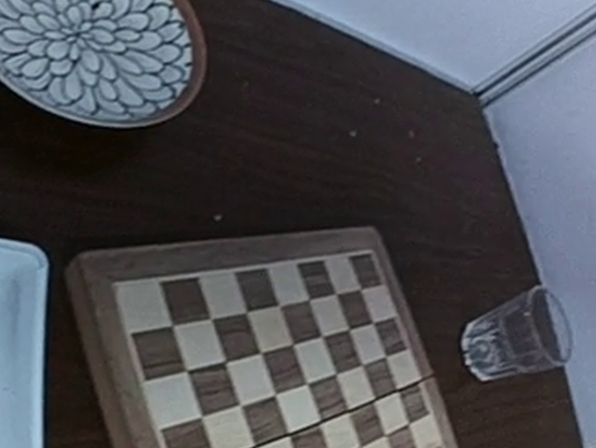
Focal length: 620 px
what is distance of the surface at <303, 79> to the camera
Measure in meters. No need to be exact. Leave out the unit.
0.63
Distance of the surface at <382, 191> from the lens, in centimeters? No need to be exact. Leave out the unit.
63
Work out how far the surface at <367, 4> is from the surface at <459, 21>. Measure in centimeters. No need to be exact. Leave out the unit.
15
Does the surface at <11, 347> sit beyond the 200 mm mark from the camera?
Yes.
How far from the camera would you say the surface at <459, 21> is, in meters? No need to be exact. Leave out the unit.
0.80
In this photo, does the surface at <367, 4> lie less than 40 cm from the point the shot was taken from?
No.
